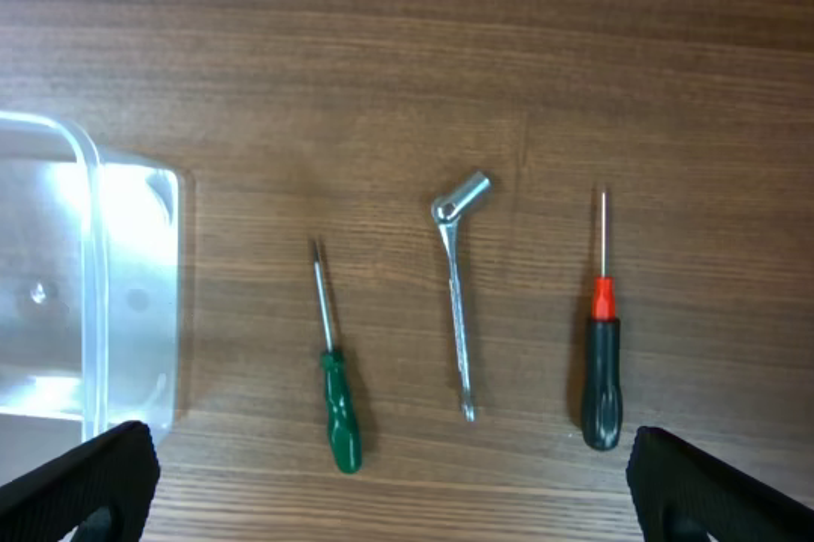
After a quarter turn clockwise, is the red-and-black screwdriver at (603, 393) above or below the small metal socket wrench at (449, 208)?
Below.
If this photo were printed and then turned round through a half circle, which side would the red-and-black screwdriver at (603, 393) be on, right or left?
Left.
